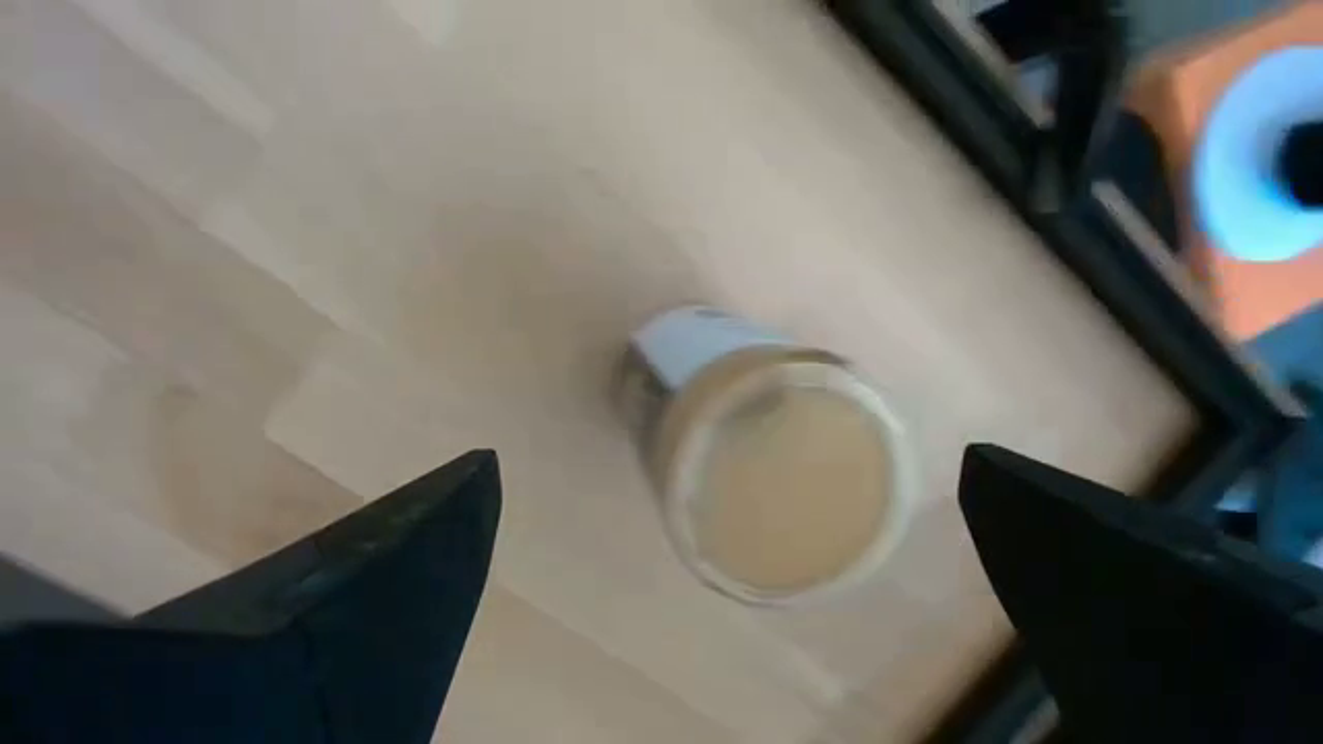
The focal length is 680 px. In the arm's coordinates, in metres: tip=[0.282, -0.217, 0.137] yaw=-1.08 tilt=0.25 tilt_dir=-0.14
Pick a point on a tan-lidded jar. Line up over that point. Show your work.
Tan-lidded jar: at (774, 445)
Going straight down, the gripper lands at: (684, 435)
Gap right in the image ≈ 0.020 m
Gap up in the image ≈ -0.003 m
Image right, in the arm's axes = (cos(yaw), sin(yaw)) = (cos(-1.08), sin(-1.08)) = (0.471, -0.882)
Image up, in the arm's axes = (-sin(yaw), cos(yaw)) = (0.882, 0.471)
Move = gap right × image right + gap up × image up = 0.020 × (0.471, -0.882) + (-0.003) × (0.882, 0.471) = (0.007, -0.019) m
Goal = tip + move = (0.282, -0.217) + (0.007, -0.019) = (0.289, -0.236) m
Length of the move = √(0.007² + (-0.019)²) = 0.02025 m
Lined up to begin with (within 0.02 m)? 0.02025 ≥ 0.02, so no
